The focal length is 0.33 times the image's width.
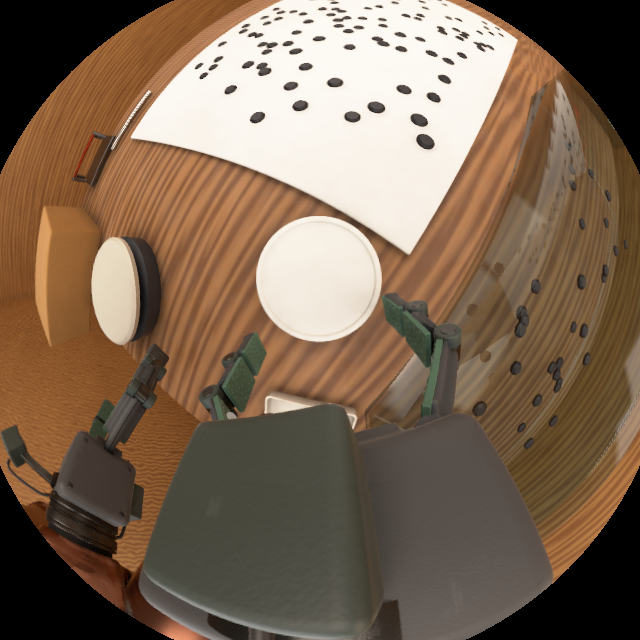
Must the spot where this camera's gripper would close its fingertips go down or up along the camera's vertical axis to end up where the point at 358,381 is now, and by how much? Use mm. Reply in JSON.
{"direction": "down", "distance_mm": 67}

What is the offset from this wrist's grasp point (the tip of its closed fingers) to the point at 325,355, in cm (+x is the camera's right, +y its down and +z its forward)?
(0.5, 3.3, 7.6)

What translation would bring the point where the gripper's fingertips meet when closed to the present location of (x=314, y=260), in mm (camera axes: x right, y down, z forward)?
(-7, -64, 18)

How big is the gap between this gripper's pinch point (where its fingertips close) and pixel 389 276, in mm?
104

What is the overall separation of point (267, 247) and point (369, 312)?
0.376ft

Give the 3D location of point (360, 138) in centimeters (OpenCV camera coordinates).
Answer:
(4.6, -20.8, 17.7)

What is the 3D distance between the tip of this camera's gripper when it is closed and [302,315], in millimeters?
38

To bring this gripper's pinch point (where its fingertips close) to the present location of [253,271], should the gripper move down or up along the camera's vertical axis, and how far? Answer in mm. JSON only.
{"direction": "up", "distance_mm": 66}

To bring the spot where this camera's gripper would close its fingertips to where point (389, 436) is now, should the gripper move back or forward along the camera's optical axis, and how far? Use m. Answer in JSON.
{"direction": "back", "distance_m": 0.127}

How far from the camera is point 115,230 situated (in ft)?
0.825

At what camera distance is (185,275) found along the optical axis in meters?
0.250

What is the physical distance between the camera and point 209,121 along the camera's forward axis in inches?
7.25

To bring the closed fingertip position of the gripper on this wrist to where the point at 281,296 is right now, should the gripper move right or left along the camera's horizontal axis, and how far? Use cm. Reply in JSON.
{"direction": "left", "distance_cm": 3.9}

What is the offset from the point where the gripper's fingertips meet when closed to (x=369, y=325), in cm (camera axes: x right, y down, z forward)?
(5.4, -0.3, 6.2)

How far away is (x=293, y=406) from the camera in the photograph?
0.879ft

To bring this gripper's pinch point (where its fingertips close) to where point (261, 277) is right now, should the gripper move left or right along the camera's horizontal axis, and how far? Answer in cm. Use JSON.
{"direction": "left", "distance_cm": 5.9}

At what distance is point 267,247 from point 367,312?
4.45 inches

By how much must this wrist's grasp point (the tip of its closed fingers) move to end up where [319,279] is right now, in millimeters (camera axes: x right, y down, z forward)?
(-2, -47, 21)

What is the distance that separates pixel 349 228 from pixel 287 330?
4.46 inches

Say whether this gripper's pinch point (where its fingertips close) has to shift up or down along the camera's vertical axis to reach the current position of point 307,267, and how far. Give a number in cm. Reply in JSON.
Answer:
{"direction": "up", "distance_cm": 5.8}
